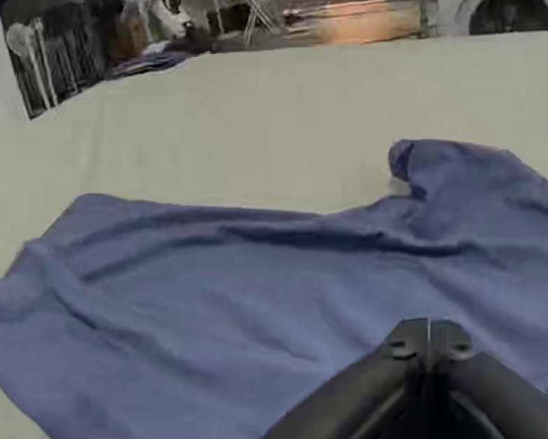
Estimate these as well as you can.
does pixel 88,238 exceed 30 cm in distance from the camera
Yes.
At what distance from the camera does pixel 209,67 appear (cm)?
About 116.5 cm.
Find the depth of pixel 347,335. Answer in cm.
28.9 cm.
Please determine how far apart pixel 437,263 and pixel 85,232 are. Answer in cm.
Approximately 43.1 cm.
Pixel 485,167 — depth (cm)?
Roughly 33.3 cm from the viewpoint.
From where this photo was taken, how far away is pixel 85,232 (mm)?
Estimated at 516 mm.
